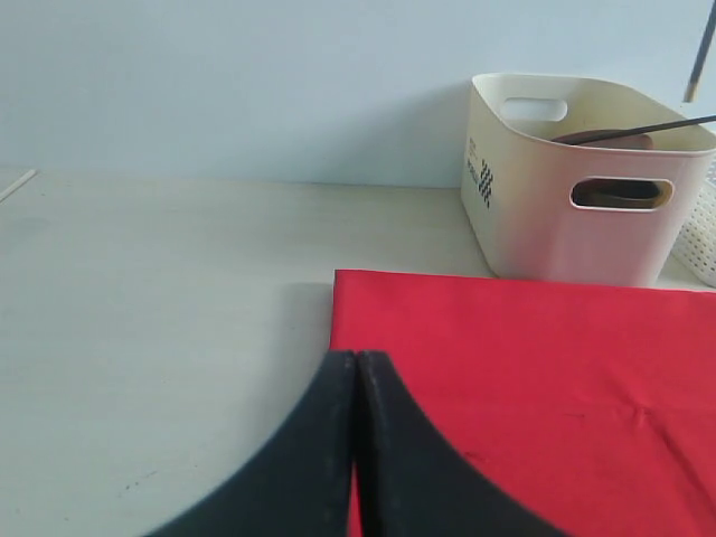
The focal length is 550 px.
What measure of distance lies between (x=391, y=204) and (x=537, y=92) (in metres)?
0.21

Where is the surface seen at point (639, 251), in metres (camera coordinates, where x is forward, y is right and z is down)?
(0.475, 0.242, 0.006)

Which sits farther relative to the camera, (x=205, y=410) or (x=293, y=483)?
(x=205, y=410)

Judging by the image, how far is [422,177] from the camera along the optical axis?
68.3 cm

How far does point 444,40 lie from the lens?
0.59 meters

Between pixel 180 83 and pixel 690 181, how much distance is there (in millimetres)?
509

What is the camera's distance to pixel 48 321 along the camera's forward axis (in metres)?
0.43

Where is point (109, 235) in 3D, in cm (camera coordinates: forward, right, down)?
(54.9, -24.4, -0.8)

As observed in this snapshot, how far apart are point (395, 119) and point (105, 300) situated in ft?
1.20

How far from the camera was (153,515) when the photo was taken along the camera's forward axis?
29.8cm

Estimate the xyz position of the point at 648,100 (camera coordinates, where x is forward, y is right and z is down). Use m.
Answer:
(0.572, 0.300, -0.148)

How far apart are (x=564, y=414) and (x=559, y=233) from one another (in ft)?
0.53

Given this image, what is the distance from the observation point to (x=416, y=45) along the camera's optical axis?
59.7cm

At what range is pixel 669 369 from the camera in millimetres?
398

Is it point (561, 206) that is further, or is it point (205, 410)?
point (561, 206)

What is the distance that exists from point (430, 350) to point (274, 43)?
37.8 centimetres

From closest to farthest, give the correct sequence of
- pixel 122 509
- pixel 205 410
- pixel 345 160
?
pixel 122 509 → pixel 205 410 → pixel 345 160

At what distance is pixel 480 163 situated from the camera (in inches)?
21.61

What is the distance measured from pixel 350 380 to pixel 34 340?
0.39 metres

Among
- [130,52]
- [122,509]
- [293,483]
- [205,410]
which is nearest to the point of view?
[293,483]

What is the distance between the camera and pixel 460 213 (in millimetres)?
638

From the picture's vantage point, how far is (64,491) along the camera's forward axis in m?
0.31
